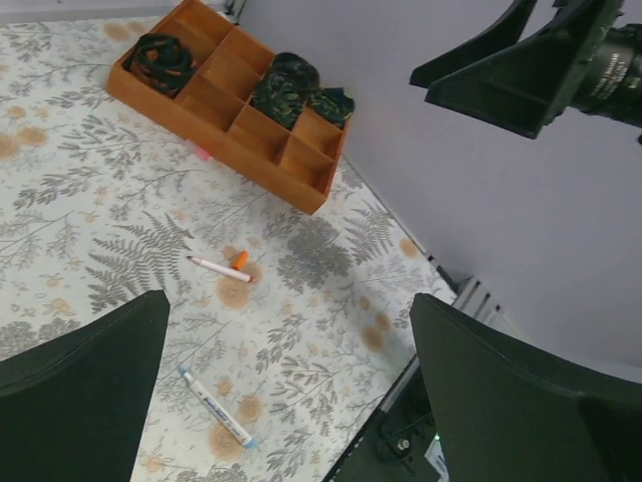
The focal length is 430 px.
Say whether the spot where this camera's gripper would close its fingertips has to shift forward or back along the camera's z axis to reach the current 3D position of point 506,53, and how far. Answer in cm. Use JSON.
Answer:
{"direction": "forward", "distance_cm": 14.4}

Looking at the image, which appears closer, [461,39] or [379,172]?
[461,39]

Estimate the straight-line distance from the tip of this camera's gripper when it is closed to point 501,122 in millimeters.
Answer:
234

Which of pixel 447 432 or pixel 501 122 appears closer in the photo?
pixel 447 432

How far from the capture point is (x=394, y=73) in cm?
77.4

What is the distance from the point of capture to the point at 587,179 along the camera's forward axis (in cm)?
68.1

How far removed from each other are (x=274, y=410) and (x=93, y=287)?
243mm

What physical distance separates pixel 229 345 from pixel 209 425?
0.090 metres

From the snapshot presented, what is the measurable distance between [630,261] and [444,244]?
0.293 m

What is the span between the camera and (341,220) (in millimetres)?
721

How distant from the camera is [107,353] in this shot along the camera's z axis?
9.9cm

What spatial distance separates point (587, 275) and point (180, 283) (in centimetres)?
65.7

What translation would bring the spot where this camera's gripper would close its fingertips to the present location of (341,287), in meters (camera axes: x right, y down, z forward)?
(0.040, 0.049, 0.497)

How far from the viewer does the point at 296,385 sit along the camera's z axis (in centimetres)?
52.5

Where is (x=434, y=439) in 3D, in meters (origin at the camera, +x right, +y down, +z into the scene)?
(0.154, 0.270, 0.591)

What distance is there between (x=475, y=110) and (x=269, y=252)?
0.361 m

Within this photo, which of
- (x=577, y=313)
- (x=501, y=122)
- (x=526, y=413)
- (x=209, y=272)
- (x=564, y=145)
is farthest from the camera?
(x=577, y=313)

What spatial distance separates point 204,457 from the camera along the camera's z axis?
16.76 inches

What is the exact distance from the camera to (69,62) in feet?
1.875

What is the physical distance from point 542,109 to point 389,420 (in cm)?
42.3

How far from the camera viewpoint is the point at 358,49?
0.790 metres

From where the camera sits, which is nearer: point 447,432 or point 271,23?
point 447,432

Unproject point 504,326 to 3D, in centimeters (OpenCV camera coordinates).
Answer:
(34.5, 16.3, 83.2)

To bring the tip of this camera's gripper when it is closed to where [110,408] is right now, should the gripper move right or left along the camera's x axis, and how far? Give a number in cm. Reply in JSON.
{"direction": "left", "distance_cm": 4.0}

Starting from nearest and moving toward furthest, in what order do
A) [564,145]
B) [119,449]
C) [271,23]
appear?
[119,449], [564,145], [271,23]

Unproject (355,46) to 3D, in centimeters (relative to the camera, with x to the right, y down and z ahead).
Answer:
(6.2, -35.4, 79.1)

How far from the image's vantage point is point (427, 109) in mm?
769
